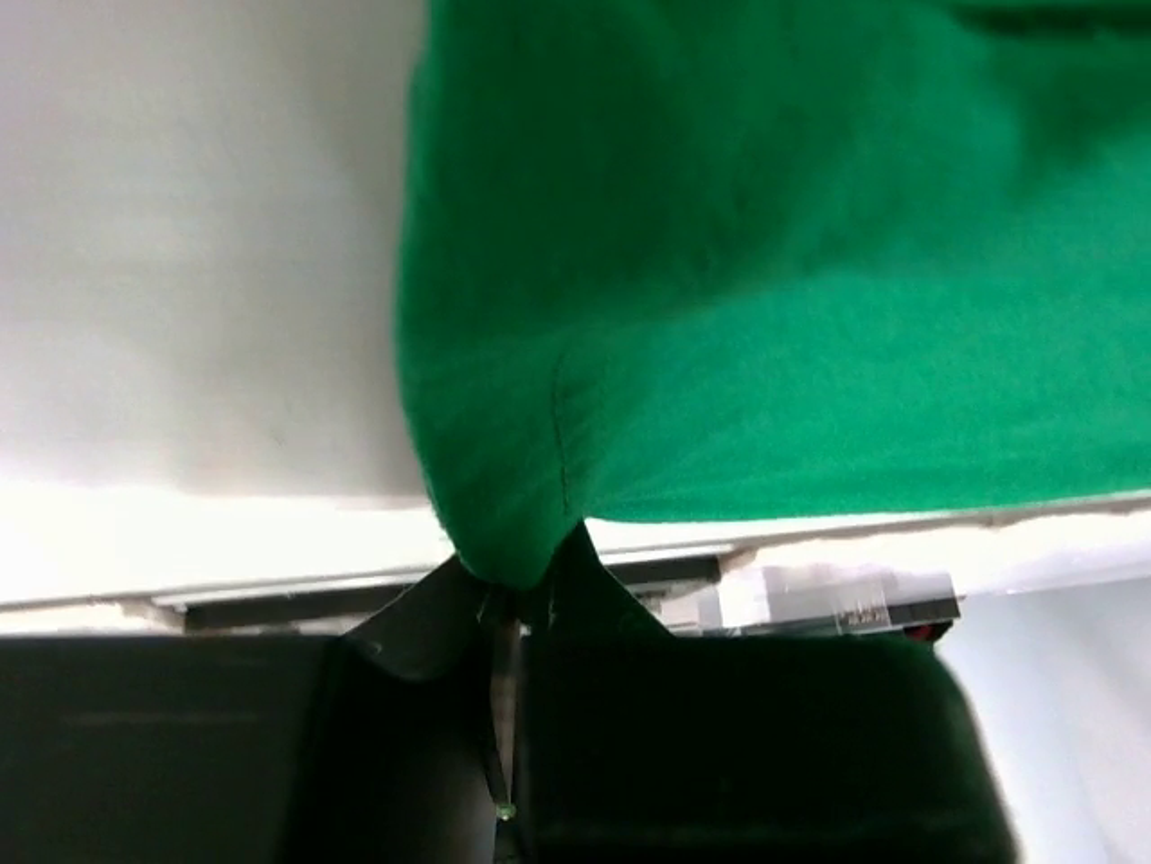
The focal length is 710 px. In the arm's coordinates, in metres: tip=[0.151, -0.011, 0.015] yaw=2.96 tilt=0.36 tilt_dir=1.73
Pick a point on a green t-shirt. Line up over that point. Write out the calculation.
Green t-shirt: pixel (752, 260)
Where the gripper would land: (533, 488)
Offset right in the image ≈ 0.028 m
Offset up in the image ≈ 0.079 m
Image right, in the arm's axes = (cos(yaw), sin(yaw)) = (cos(2.96), sin(2.96)) = (-0.984, 0.181)
Image up, in the arm's axes = (-sin(yaw), cos(yaw)) = (-0.181, -0.984)
Move = offset right × image right + offset up × image up = 0.028 × (-0.984, 0.181) + 0.079 × (-0.181, -0.984) = (-0.042, -0.073) m
Target = tip + move = (0.151, -0.011) + (-0.042, -0.073) = (0.109, -0.084) m
Length of the move = √((-0.042)² + (-0.073)²) = 0.084 m
Lined up before moving (within 0.02 m)? 0.084 ≥ 0.02, so no
